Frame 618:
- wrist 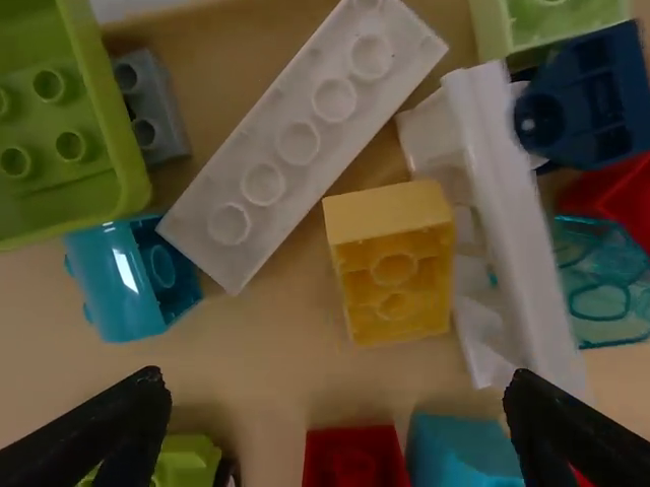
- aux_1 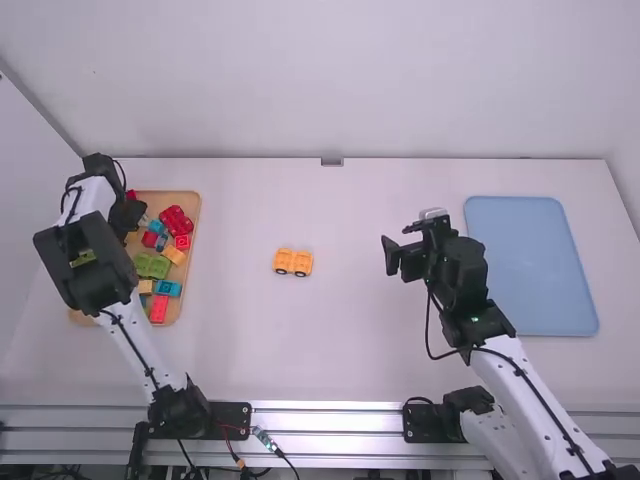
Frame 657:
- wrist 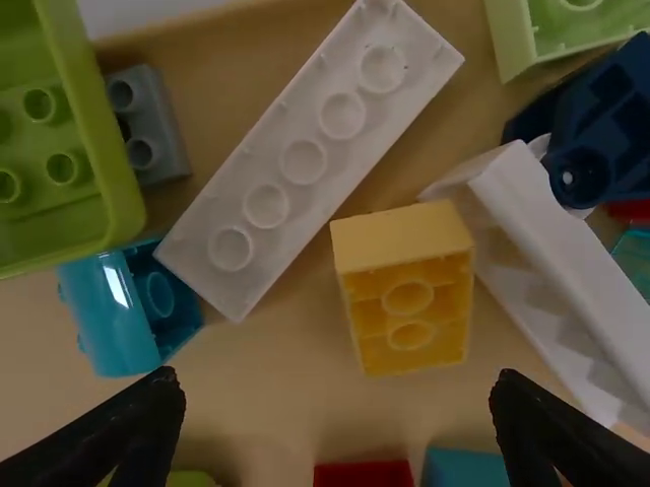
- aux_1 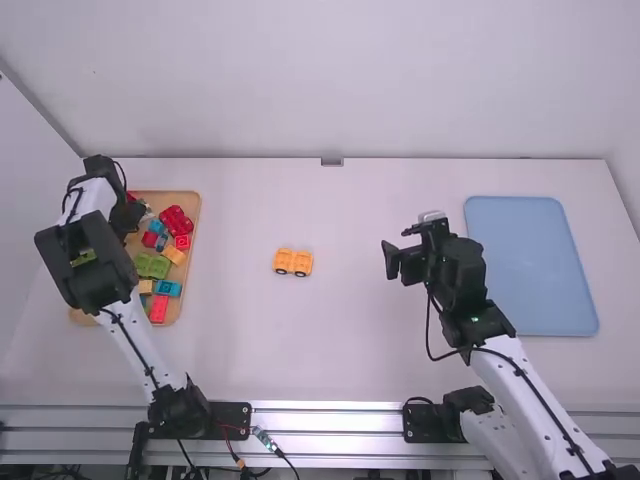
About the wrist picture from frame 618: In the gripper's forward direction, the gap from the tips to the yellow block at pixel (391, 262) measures 1.0 in.
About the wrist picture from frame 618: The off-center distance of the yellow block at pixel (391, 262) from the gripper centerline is 0.6 in right.
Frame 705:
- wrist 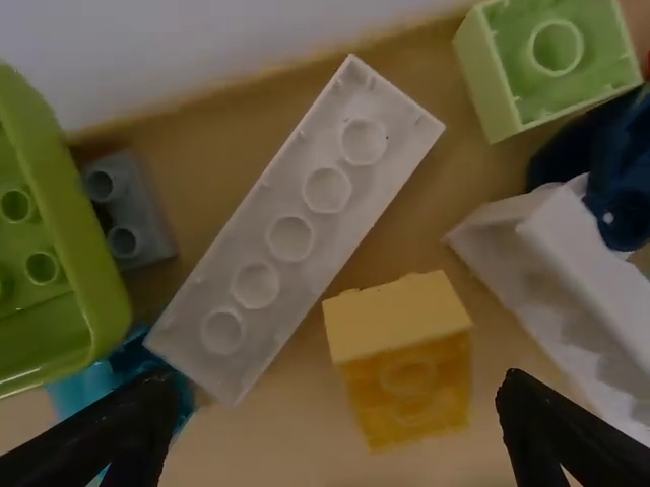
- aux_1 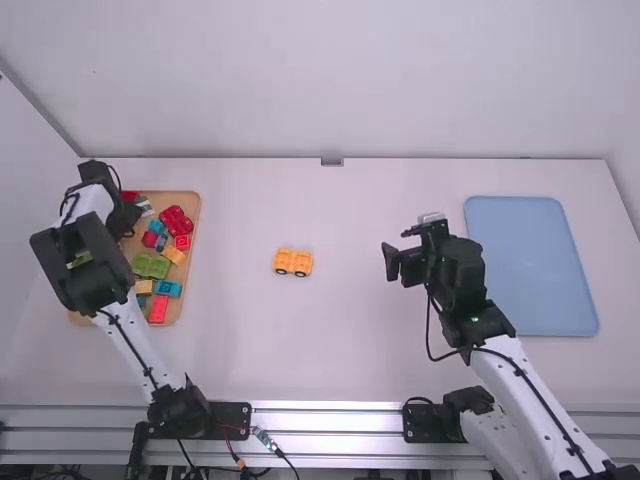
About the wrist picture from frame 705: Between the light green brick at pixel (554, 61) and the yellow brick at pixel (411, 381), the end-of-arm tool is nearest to the yellow brick.
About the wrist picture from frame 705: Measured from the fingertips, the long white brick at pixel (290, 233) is 1.7 in away.
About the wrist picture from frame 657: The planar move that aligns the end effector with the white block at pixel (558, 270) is 1.9 in right and 1.2 in up.
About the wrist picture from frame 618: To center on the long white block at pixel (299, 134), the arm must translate left.
